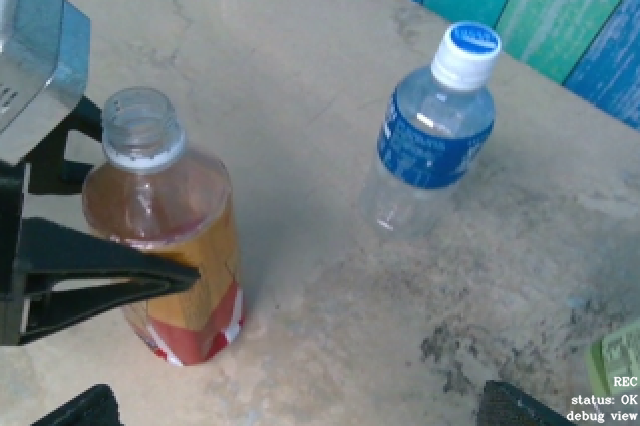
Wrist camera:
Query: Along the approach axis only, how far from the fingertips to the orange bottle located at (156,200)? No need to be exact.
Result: ~0.10 m
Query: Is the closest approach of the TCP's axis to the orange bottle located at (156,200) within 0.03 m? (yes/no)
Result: No
